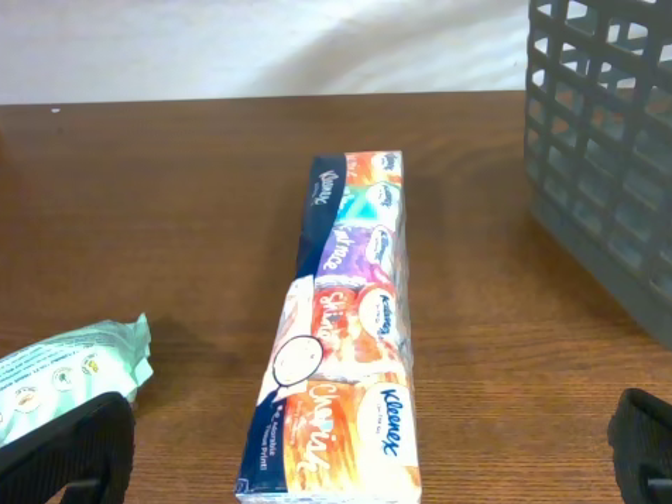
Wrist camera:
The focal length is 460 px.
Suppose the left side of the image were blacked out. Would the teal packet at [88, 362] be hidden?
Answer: yes
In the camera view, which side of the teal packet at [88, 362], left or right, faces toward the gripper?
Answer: right
